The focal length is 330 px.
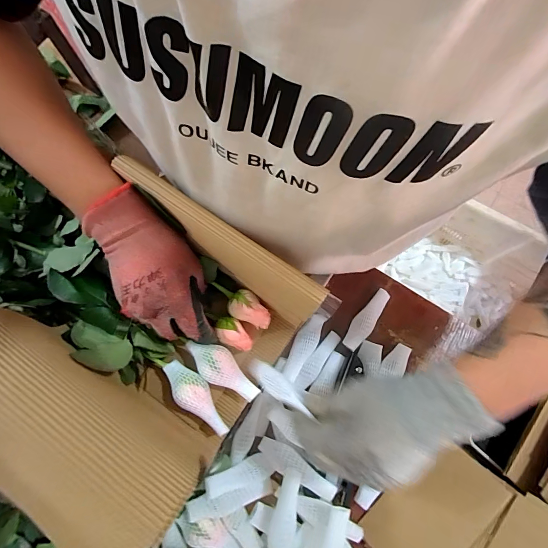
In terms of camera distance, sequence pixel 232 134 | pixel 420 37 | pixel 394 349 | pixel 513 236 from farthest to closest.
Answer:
pixel 513 236
pixel 394 349
pixel 232 134
pixel 420 37

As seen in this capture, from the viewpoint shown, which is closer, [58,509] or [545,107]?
[545,107]

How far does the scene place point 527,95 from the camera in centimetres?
12.9

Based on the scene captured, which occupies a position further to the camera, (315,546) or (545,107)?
(315,546)

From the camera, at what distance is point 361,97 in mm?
138

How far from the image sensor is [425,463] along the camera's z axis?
25.4 cm

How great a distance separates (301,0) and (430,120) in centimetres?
6.8

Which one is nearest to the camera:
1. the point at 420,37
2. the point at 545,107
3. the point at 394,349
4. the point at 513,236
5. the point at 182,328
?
the point at 420,37

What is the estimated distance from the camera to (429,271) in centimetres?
114.4

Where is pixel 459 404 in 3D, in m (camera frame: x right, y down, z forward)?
(0.129, 0.090, 0.232)

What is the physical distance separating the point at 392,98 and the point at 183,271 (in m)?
0.213

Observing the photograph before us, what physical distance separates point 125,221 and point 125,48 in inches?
5.37

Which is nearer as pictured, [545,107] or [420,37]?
[420,37]

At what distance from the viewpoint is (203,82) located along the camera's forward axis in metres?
0.168

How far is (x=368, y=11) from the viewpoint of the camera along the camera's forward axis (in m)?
0.111

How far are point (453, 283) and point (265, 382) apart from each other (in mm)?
1014

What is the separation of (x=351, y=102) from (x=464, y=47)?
0.140 feet

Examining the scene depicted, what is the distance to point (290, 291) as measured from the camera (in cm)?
28.3

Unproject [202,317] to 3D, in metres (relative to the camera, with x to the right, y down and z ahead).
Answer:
(-0.064, 0.040, 0.303)

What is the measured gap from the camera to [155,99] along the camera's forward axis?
0.667ft

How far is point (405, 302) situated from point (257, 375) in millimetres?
216

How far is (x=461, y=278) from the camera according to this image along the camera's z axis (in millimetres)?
1124

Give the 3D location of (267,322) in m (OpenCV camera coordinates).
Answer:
(-0.007, 0.049, 0.339)
